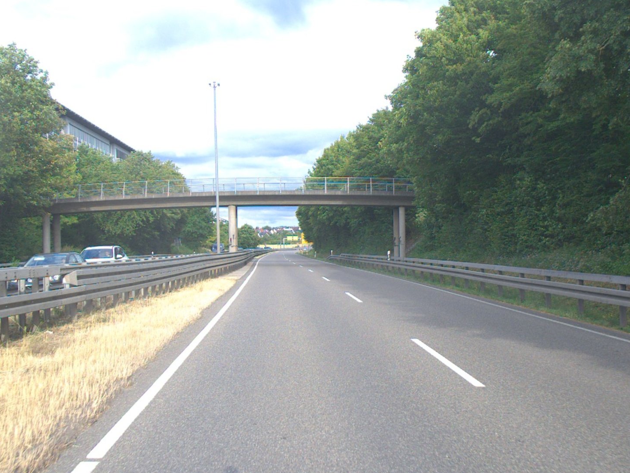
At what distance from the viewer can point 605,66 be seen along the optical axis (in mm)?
15674

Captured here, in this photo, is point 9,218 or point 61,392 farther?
point 9,218

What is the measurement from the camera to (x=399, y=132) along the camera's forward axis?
40914mm

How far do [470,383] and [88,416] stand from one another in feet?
13.7

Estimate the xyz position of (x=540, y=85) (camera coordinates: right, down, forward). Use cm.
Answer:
(580, -369, 1814)

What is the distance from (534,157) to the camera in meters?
28.7

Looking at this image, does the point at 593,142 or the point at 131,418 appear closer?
the point at 131,418

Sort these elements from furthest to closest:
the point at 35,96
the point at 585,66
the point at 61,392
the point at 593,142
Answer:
the point at 35,96 > the point at 593,142 > the point at 585,66 > the point at 61,392

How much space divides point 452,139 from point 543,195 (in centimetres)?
703

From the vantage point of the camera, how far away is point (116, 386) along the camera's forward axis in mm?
7373

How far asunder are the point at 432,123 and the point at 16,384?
2892 centimetres

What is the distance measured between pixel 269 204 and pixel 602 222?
4157 centimetres

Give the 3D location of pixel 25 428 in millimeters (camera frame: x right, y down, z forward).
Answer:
(-2285, 1440, 5489)

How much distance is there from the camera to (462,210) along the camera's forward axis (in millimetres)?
44390

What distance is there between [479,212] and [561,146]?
10.8 m

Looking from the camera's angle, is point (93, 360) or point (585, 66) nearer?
point (93, 360)

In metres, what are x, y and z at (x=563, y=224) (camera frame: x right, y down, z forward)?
(9.85, -0.45, 27.90)

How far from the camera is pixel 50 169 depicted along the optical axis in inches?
1921

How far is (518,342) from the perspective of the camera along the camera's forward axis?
11.3m

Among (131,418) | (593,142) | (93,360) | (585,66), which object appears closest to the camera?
(131,418)

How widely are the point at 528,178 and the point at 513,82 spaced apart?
5.42 metres

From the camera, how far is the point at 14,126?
149 feet

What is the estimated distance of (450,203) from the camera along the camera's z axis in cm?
4592
